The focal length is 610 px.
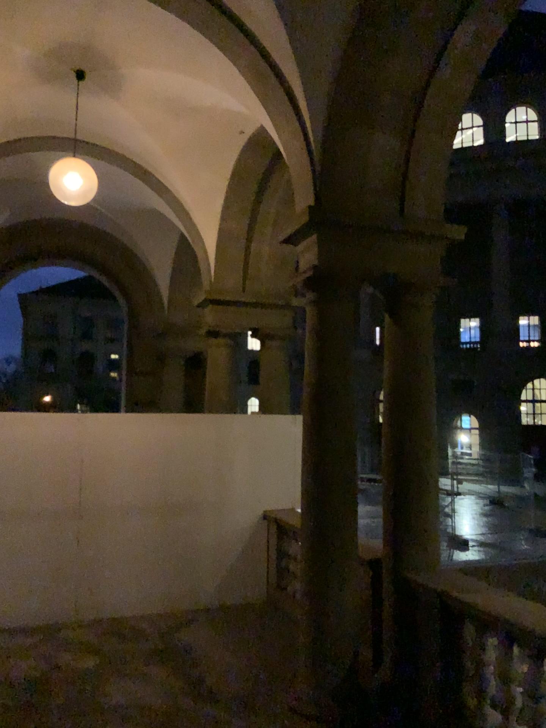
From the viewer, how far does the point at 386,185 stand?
451 cm

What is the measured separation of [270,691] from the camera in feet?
14.6

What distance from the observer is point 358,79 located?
4160 mm

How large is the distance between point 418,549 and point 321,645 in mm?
946

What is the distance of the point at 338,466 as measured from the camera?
4195 mm

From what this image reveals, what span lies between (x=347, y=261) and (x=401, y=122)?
1093 millimetres

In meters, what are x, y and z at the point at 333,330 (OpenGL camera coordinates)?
(0.43, 0.19, -4.34)

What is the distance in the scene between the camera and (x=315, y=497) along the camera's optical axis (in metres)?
4.18

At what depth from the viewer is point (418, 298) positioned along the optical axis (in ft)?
14.8

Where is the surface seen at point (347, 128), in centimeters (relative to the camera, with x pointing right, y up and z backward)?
(53, 160, -427)

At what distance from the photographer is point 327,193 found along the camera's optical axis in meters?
4.31

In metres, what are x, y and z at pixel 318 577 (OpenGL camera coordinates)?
(0.32, -1.50, -4.12)

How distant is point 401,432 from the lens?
4.55m

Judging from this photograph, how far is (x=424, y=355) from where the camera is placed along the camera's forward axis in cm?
452
